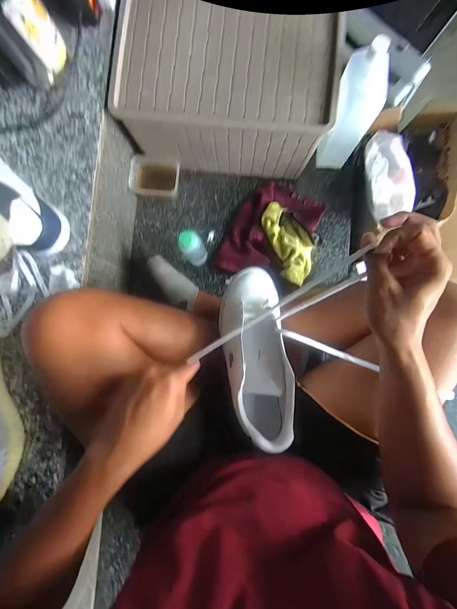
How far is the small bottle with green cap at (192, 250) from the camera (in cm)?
56.4
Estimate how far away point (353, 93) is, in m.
0.49
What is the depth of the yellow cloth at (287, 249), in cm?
59.2
